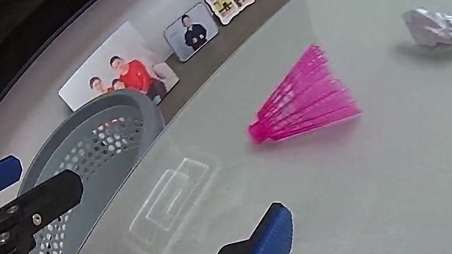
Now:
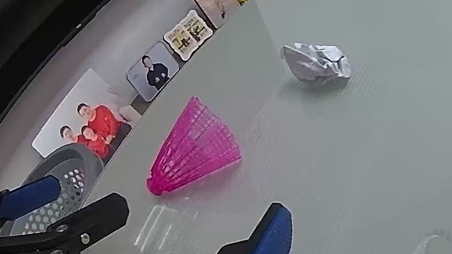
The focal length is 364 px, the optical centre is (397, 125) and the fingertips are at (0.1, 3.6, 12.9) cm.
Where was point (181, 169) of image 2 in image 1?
[301, 115]
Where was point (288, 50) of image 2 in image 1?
[416, 14]
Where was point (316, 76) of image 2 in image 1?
[437, 43]
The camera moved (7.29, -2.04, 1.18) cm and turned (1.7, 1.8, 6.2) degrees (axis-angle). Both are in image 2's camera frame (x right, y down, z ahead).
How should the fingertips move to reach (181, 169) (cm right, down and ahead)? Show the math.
In image 1: (301, 115)
Lens distortion: too large to triangulate
Depth ~ 20.2 cm
Right of the camera ~ -13.8 cm
Down from the camera ~ 2.8 cm
From the fingertips = (right, down, depth) - fingertips = (-13.8, 2.8, 20.2) - (0.1, 3.6, 12.9) = (-13.9, -0.8, 7.3) cm
Would closing now pinch that exact spot? no
